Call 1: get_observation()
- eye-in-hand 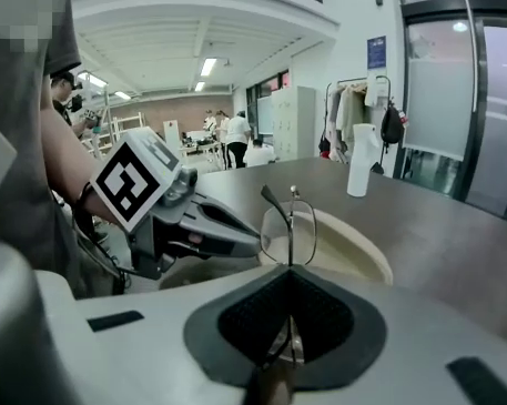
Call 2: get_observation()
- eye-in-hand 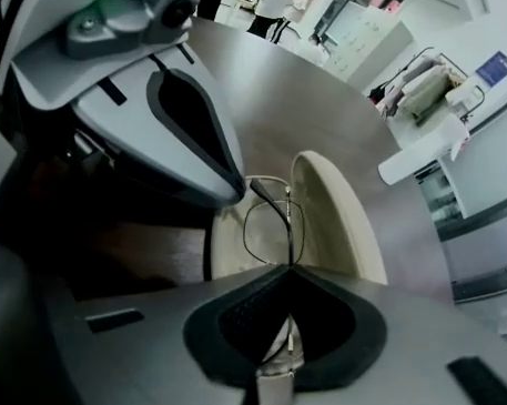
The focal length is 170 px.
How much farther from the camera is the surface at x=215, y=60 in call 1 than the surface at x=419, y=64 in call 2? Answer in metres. 1.93 m.
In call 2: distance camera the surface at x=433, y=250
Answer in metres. Approx. 0.28 m.
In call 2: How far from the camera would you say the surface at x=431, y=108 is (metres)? Approx. 1.02 m.
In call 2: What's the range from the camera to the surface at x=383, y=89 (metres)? Approx. 1.51 m.
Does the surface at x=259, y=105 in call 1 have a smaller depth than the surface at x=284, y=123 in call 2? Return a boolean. False
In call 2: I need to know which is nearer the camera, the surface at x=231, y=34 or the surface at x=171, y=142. The surface at x=171, y=142.
